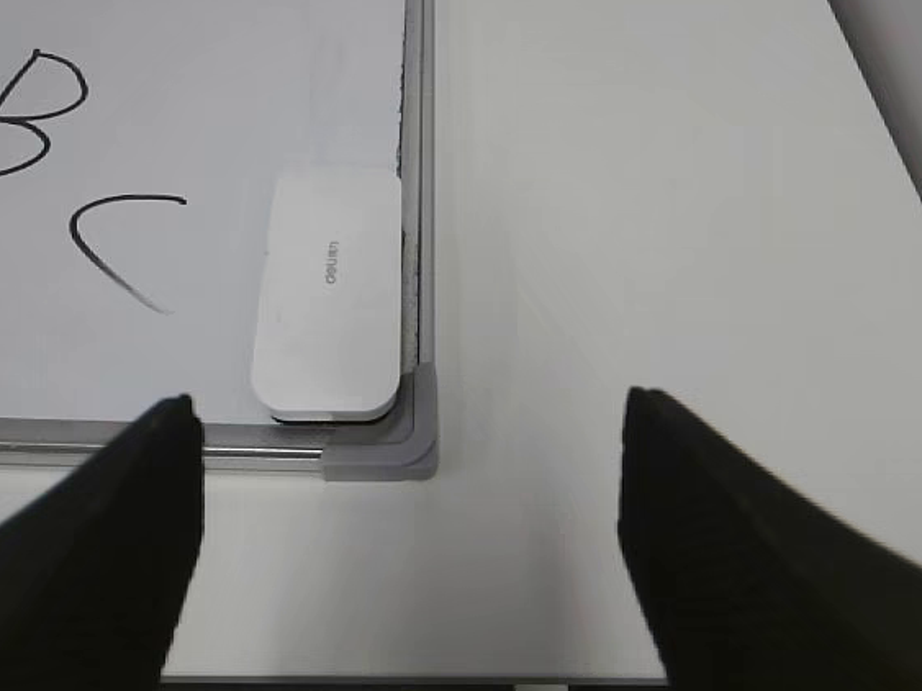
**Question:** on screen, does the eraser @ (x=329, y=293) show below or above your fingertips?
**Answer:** above

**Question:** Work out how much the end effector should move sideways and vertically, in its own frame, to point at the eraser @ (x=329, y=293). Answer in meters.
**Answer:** 0.031 m to the left; 0.078 m down

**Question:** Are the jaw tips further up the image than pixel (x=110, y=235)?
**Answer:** no

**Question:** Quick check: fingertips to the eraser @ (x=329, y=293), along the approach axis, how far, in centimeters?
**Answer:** 21.9 cm

